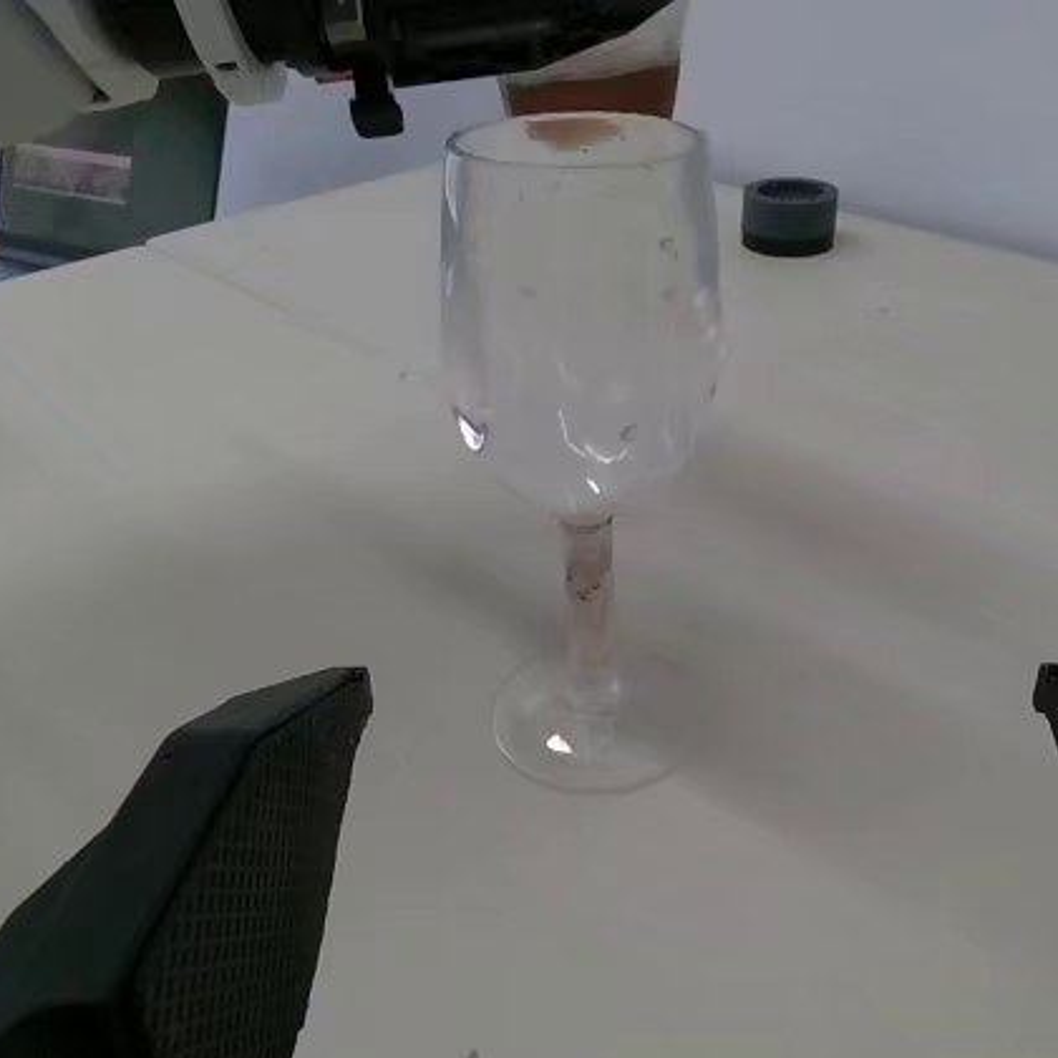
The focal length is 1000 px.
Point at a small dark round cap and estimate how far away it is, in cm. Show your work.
Position in the image: (792, 217)
Opposite edges: (741, 216), (835, 216)
Size in the image = 835 - 741 = 94 px
Physical size: about 5.9 cm
Depth = focal length * physical size / size in the image = 1000 * 5.9 / 94 = 62.8 cm
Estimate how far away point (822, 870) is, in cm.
26.7
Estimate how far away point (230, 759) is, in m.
0.07
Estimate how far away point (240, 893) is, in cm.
7.0
